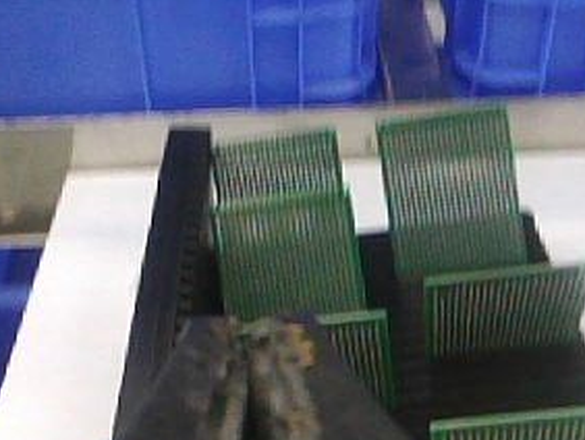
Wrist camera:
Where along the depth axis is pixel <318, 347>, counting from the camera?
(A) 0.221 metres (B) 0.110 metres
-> B
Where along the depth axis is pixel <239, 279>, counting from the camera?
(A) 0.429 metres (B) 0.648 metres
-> A
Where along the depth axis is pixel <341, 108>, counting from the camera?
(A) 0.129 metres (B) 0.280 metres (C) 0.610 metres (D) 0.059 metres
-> C
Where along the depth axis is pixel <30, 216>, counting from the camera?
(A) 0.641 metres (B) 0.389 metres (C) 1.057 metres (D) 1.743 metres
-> A
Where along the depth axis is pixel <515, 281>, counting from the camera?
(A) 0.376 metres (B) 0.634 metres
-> A
